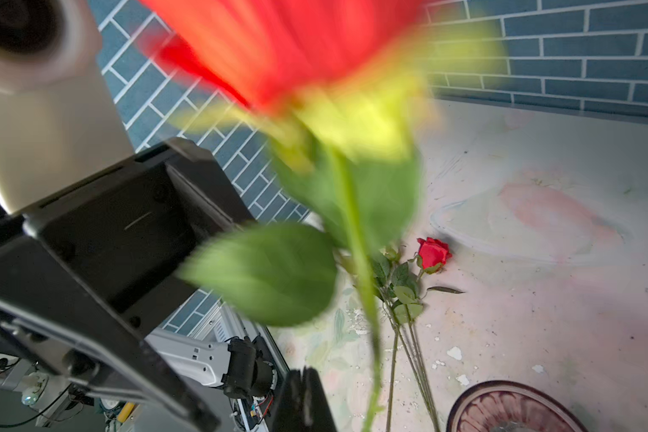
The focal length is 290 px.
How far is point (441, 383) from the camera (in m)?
0.442
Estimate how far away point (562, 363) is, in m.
0.376
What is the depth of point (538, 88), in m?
0.577
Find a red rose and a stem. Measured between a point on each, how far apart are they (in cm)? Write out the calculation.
Red rose: at (434, 251), depth ≈ 50.9 cm
Stem: at (394, 334), depth ≈ 52.1 cm
Gap in the image plane ≈ 15.6 cm
Depth gap = 52.1 − 50.9 = 1.2 cm
Straight-line distance = √(gap in the image plane² + depth gap²) = √(15.6² + 1.2²) = 15.6 cm
